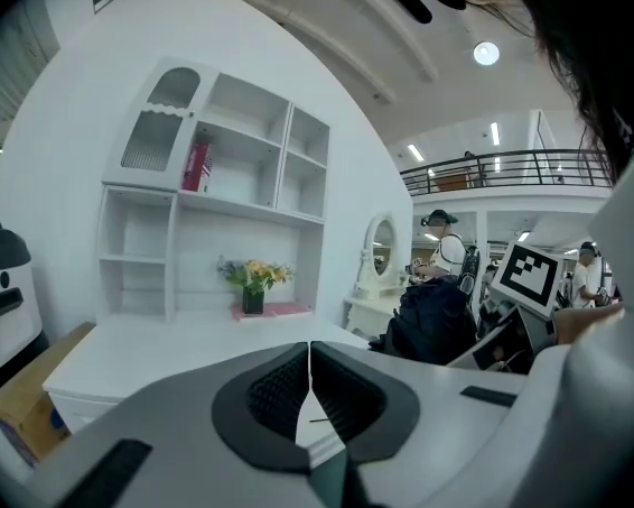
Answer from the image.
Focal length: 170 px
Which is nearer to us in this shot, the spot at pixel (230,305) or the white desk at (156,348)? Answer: white desk at (156,348)
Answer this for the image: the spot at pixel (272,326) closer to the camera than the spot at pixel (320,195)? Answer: Yes.
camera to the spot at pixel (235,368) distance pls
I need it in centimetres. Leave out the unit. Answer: 6.6
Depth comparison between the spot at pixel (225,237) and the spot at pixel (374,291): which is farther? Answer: spot at pixel (374,291)
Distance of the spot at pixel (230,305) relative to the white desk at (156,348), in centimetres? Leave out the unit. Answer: 48.2
